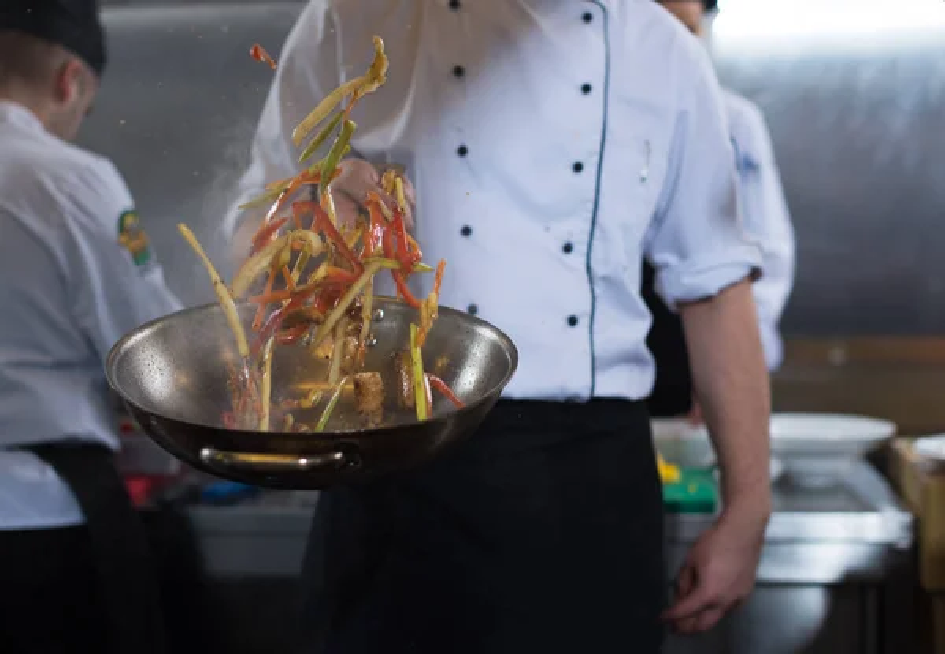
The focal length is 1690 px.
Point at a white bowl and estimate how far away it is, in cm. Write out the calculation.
Location: (824, 445)
Edge pixels: (772, 453), (895, 432)
Span in the image = sqrt((895 - 772)^2 + (453 - 432)^2) = 125 px
True span ≈ 16.8 cm
Distance = focal length * true span / span in the image = 1690 * 16.8 / 125 = 227.1 cm
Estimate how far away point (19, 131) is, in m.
1.820
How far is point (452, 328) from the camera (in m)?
1.464
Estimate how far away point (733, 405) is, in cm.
185.2
